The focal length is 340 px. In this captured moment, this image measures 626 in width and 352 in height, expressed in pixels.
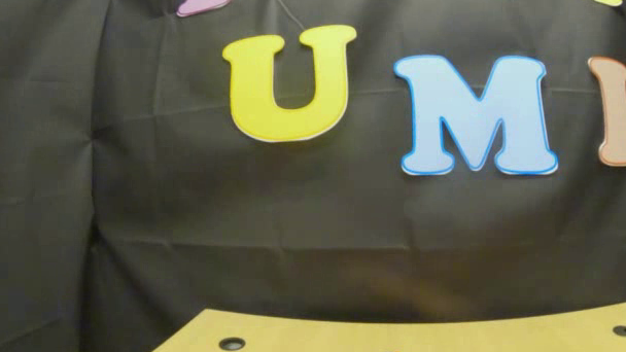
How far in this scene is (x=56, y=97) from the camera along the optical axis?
84.0 cm

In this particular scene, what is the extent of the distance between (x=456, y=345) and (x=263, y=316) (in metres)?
0.469

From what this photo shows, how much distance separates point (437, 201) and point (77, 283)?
1.090 metres

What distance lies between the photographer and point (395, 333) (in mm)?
621

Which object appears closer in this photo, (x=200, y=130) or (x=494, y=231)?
(x=494, y=231)

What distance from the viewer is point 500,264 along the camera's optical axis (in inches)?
25.37

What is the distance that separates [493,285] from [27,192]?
4.261 feet

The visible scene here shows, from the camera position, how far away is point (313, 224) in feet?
2.558

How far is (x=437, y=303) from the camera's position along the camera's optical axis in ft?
2.241

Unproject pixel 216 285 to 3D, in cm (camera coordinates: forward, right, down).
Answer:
(82.5, -26.5, 33.6)

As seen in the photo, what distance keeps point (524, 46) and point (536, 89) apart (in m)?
0.142

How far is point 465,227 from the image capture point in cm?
68.4

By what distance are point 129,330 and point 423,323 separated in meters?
0.952

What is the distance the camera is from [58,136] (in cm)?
84.8

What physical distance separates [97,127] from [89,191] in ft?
0.876

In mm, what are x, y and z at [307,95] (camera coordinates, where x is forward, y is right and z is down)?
(827, -14, -238)

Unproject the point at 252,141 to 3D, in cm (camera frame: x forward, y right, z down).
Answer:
(83.7, -15.4, -10.3)

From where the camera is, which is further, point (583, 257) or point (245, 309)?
point (245, 309)

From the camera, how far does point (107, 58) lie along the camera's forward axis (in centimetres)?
102.4

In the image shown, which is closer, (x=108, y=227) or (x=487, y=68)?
(x=487, y=68)

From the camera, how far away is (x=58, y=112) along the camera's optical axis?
2.787 feet
